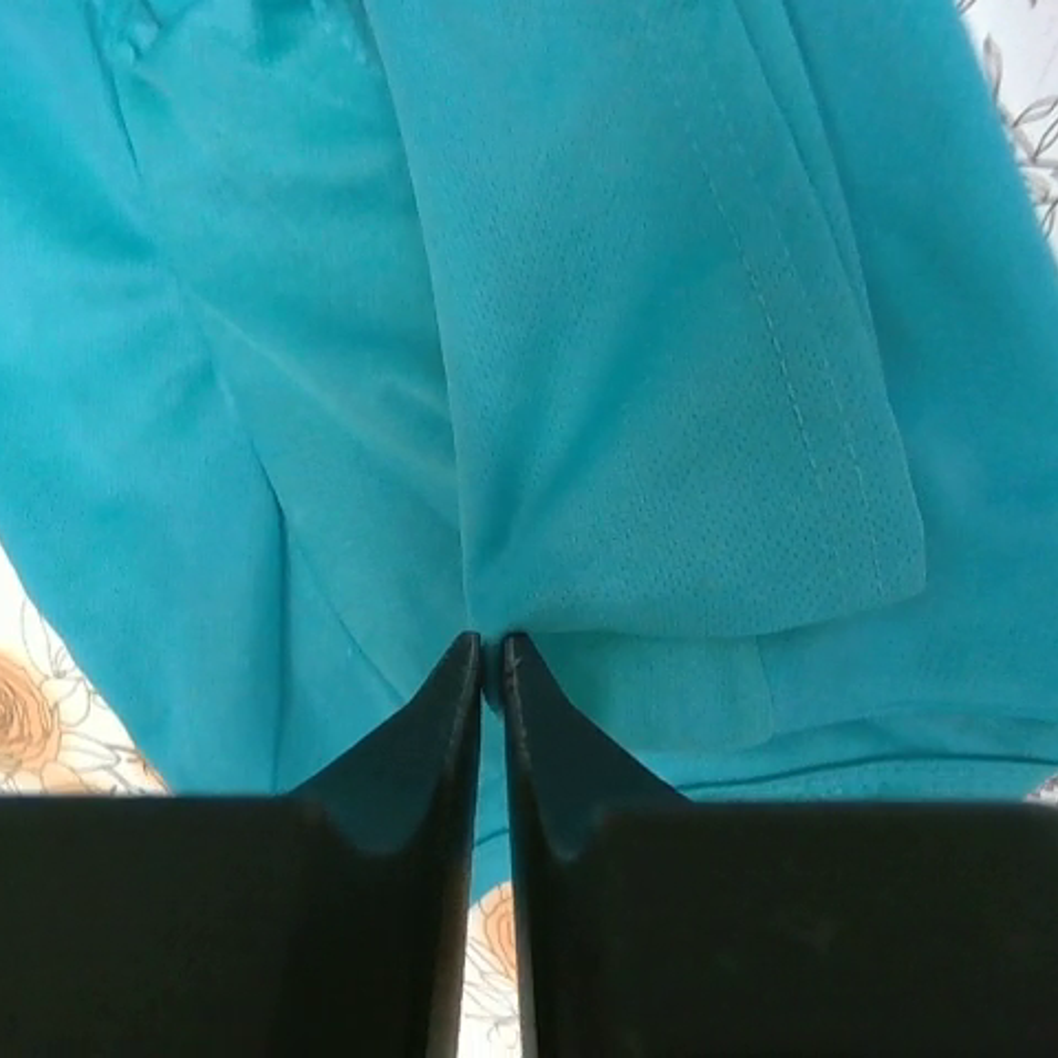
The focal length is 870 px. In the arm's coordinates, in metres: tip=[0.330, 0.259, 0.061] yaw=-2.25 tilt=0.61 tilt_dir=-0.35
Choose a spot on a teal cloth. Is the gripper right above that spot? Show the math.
Teal cloth: at (333, 336)
Going straight down, the gripper lands at: (532, 580)
Gap right in the picture ≈ -0.041 m
Gap up in the picture ≈ 0.049 m
Picture right, in the arm's axes = (cos(yaw), sin(yaw)) = (cos(-2.25), sin(-2.25)) = (-0.628, -0.778)
Picture up, in the arm's axes = (-sin(yaw), cos(yaw)) = (0.778, -0.628)
Move = gap right × picture right + gap up × picture up = -0.041 × (-0.628, -0.778) + 0.049 × (0.778, -0.628) = (0.064, 0.001) m
Goal = tip + move = (0.330, 0.259) + (0.064, 0.001) = (0.394, 0.260) m
Distance to move = √(0.064² + 0.001²) = 0.064 m
Lined up (within 0.02 m)? 0.064 ≥ 0.02, so no
